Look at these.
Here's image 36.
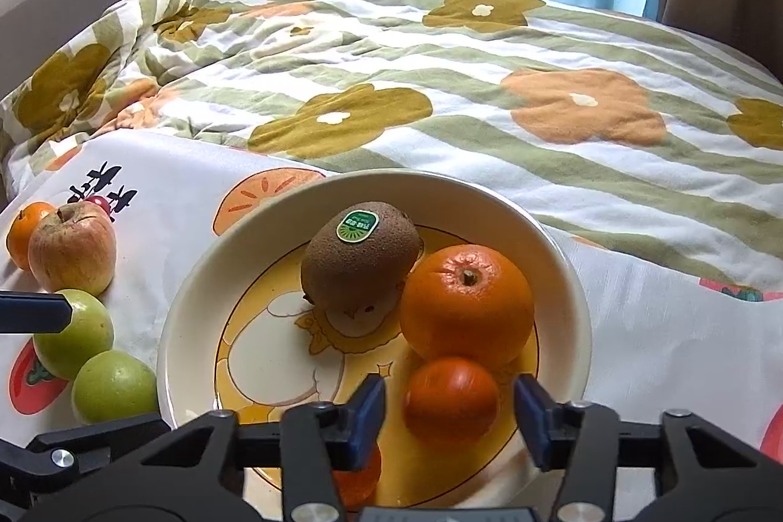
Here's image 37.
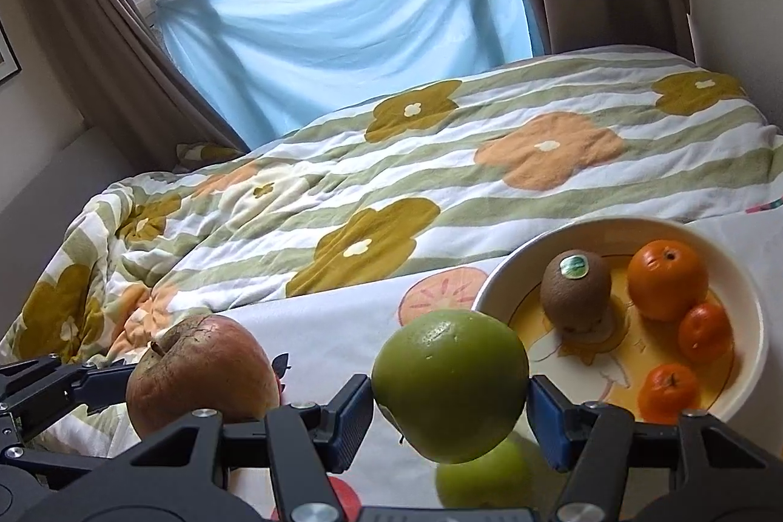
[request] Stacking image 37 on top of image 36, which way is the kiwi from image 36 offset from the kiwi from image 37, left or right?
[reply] Left
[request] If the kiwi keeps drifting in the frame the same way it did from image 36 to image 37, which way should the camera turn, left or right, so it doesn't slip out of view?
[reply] Right
